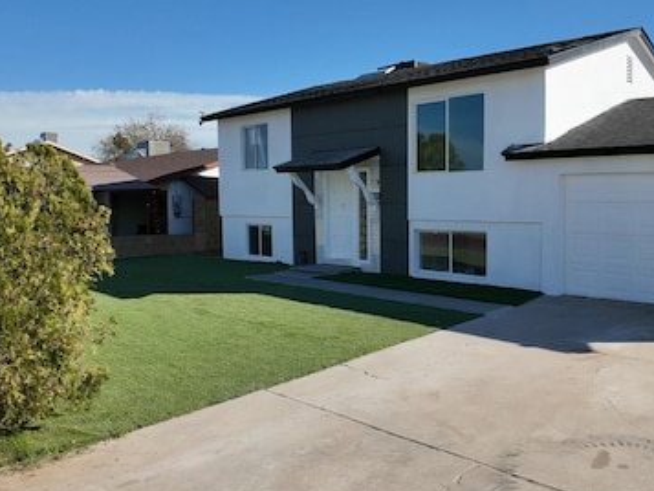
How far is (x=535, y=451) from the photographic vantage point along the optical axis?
4702 mm

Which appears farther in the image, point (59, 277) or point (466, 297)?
point (466, 297)

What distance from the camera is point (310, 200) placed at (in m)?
17.0

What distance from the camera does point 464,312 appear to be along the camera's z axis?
10.4 metres

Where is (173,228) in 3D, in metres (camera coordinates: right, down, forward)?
(-6.10, -0.69, 26.02)

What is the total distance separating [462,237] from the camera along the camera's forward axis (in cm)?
1354

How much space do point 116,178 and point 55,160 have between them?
73.9ft

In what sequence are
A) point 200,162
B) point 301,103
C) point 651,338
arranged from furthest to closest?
point 200,162 > point 301,103 > point 651,338

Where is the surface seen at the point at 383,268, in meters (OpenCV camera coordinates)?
(1.43, 0.57, 15.26)

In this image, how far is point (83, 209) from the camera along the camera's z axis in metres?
5.41

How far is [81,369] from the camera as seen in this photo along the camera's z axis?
5502mm

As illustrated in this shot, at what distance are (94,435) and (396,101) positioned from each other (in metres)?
10.9

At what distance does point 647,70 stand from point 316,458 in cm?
1546

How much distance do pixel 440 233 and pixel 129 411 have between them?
9258 mm

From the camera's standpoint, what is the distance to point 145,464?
496cm

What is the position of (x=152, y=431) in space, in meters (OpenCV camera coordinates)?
(-1.50, 1.64, 5.65)

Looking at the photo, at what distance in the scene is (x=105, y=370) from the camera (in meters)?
5.67

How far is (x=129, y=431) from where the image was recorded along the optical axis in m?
5.66

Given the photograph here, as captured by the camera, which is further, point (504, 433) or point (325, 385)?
point (325, 385)

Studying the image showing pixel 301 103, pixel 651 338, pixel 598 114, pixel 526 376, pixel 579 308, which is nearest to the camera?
pixel 526 376

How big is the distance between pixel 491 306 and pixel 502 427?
5.75 m

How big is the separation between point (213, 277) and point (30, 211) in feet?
35.6

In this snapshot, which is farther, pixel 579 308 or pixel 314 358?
pixel 579 308
